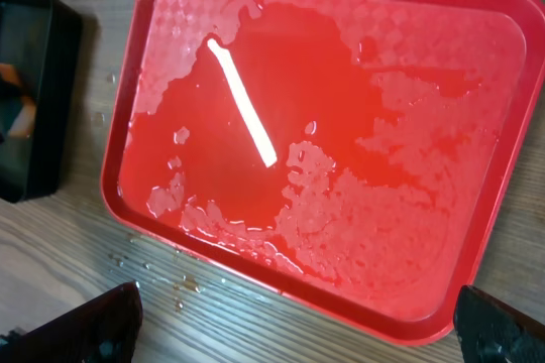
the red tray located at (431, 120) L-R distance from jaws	11.2cm right.
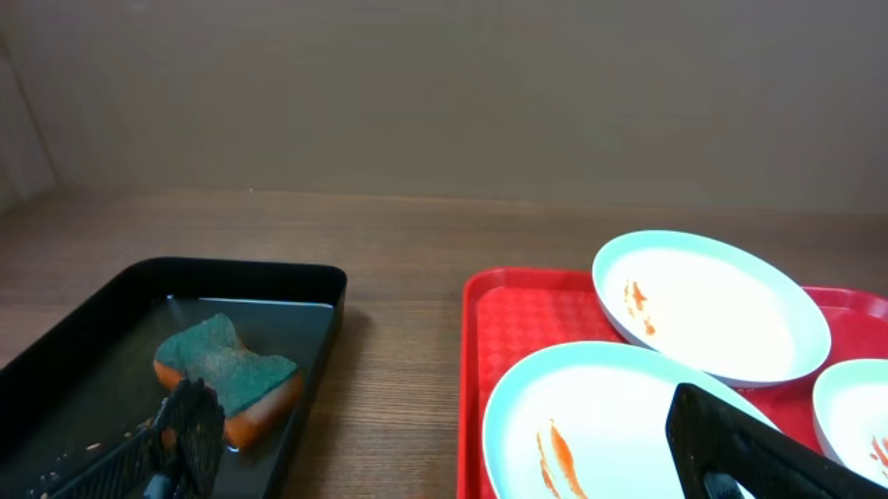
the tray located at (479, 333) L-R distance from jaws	2.8cm right.
